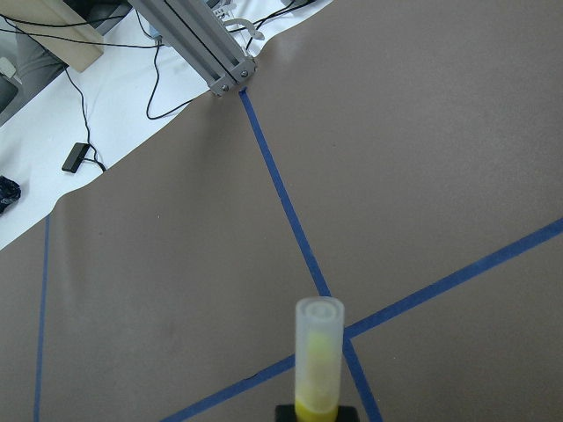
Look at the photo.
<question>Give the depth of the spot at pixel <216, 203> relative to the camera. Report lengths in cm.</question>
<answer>49.3</answer>
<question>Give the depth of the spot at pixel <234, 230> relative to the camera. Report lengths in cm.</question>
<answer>46.0</answer>
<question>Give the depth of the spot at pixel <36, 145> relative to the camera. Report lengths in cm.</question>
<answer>107.4</answer>
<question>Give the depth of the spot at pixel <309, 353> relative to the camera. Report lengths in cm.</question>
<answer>13.5</answer>
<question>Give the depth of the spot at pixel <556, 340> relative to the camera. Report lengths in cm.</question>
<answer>27.4</answer>
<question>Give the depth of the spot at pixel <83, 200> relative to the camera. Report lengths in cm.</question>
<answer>64.7</answer>
